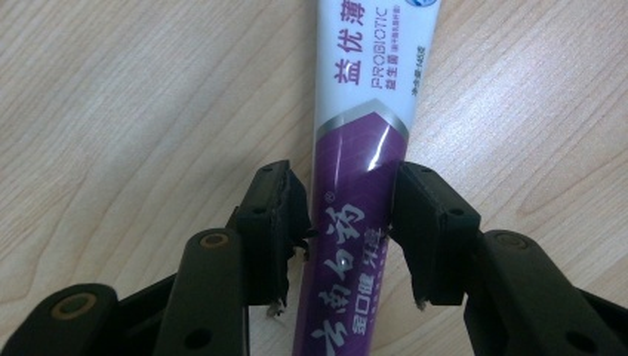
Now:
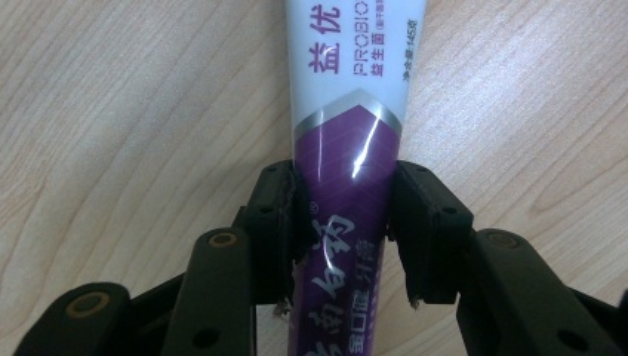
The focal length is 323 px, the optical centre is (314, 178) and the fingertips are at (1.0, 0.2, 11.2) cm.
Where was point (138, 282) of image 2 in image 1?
[160, 271]
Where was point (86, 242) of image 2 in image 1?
[117, 231]
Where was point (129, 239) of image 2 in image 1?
[156, 229]
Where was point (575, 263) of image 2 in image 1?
[560, 263]
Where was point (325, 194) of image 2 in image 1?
[341, 186]
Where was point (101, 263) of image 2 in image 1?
[129, 250]
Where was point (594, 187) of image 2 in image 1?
[573, 193]
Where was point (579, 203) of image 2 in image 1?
[561, 208]
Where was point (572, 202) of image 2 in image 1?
[554, 206]
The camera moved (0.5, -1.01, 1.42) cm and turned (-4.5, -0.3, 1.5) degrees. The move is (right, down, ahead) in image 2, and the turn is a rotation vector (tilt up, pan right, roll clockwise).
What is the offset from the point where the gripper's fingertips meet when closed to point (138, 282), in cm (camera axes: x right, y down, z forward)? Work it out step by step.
Match in image 1: (160, 271)
Lens distortion: small
With the camera's turn undone = (160, 271) rotated by (4.5, 0.3, -1.5) degrees = (167, 248)
Parallax in y = 248 - 282 = -34 px
Pixels from centre = 248 - 178 = 70 px
Depth = (focal length * move down - pixels from centre * move ahead) / parallax = (323 * (-1.01) - 70 * 1.42) / (-34) = (-326.23 - 99.4) / (-34) = -425.63 / (-34) = 12.5 cm
Right of the camera = (x - centre x) * depth / focal length = (138 - 314) * 12.5 / 323 = -6.8 cm
Down from the camera = (y - centre y) * depth / focal length = (282 - 178) * 12.5 / 323 = 4.0 cm
From the fingertips = (right, down, depth) - fingertips = (-6.8, 4.0, 12.5) - (1.0, 0.2, 11.2) = (-7.8, 3.8, 1.3) cm
Is that point where the fingertips would close? no
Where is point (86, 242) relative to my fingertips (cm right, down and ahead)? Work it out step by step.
Match in image 1: (117, 231)
Lens distortion: small
With the camera's turn undone = (117, 231) rotated by (4.5, 0.3, -1.5) degrees = (122, 210)
Parallax in x = 122 - 86 = 36 px
Pixels from centre = 122 - 314 = -192 px
Depth = (focal length * move right - pixels from centre * move ahead) / parallax = (323 * 0.5 - (-192) * 1.42) / 36 = (161.5 - (-272.64)) / 36 = 434.14 / 36 = 12.1 cm
Right of the camera = (x - centre x) * depth / focal length = (86 - 314) * 12.1 / 323 = -8.5 cm
Down from the camera = (y - centre y) * depth / focal length = (242 - 178) * 12.1 / 323 = 2.4 cm
From the fingertips = (right, down, depth) - fingertips = (-8.5, 2.4, 12.1) - (1.0, 0.2, 11.2) = (-9.5, 2.2, 0.9) cm
Is that point where the fingertips would close? no
